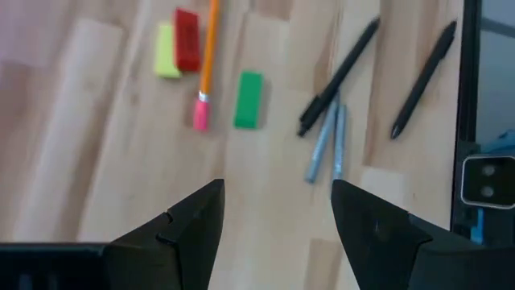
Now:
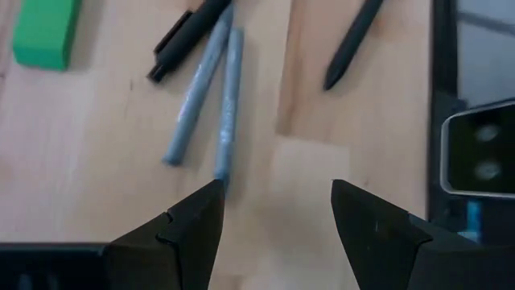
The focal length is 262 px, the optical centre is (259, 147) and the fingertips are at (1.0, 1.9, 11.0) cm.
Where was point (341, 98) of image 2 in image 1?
[401, 144]
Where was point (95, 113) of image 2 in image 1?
[269, 153]
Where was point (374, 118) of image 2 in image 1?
[420, 156]
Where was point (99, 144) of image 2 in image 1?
[271, 170]
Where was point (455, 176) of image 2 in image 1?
[469, 194]
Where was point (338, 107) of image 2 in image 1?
[399, 149]
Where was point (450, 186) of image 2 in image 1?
[465, 199]
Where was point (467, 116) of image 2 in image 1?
[477, 159]
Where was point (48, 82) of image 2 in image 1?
[246, 135]
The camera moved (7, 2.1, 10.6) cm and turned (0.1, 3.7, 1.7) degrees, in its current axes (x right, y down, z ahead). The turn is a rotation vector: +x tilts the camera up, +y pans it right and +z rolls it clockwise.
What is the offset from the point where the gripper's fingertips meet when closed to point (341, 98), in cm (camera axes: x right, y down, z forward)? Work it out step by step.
In image 1: (401, 144)
Lens distortion: small
Without the rotation = (401, 144) rotated by (-0.1, -3.7, -1.7) degrees = (380, 141)
Parallax in y = 141 - 98 = 43 px
Pixels from centre = 141 - 147 = -6 px
Depth = (focal length * move down - pixels from centre * move ahead) / parallax = (262 * 2.1 - (-6) * 10.6) / 43 = (550.2 - (-63.6)) / 43 = 613.8 / 43 = 14.3 cm
Right of the camera = (x - centre x) * depth / focal length = (341 - 259) * 14.3 / 262 = 4.5 cm
Down from the camera = (y - centre y) * depth / focal length = (98 - 147) * 14.3 / 262 = -2.7 cm
From the fingertips = (right, down, depth) - fingertips = (4.5, -2.7, 14.3) - (1.0, 1.9, 11.0) = (3.5, -4.6, 3.3) cm
Between the fingers? no
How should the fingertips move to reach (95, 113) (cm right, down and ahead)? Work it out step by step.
In image 1: (269, 153)
Lens distortion: small
Without the rotation = (269, 153) rotated by (-0.1, -3.7, -1.7) degrees = (252, 153)
Parallax in x = 252 - 95 = 157 px
Pixels from centre = 252 - 259 = -7 px
Depth = (focal length * move right - pixels from centre * move ahead) / parallax = (262 * 7 - (-7) * 10.6) / 157 = (1834 - (-74.2)) / 157 = 1908.2 / 157 = 12.2 cm
Right of the camera = (x - centre x) * depth / focal length = (95 - 259) * 12.2 / 262 = -7.6 cm
Down from the camera = (y - centre y) * depth / focal length = (113 - 147) * 12.2 / 262 = -1.6 cm
From the fingertips = (right, down, depth) - fingertips = (-7.6, -1.6, 12.2) - (1.0, 1.9, 11.0) = (-8.6, -3.5, 1.2) cm
Between the fingers? no
